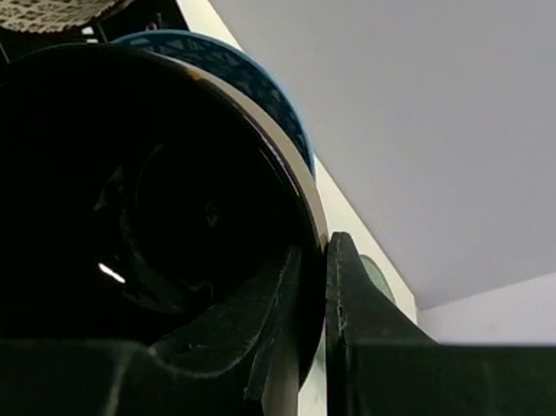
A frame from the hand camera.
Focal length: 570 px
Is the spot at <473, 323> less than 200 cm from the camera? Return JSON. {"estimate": true}
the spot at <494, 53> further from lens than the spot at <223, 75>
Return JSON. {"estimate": true}
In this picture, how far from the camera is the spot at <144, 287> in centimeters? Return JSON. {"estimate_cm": 19.3}
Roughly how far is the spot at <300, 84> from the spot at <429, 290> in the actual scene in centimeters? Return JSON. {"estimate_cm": 40.6}
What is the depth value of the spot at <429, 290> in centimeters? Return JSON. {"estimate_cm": 84.8}
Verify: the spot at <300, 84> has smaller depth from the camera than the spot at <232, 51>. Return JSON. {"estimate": false}
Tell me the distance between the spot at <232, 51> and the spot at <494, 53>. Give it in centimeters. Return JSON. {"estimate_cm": 43.6}
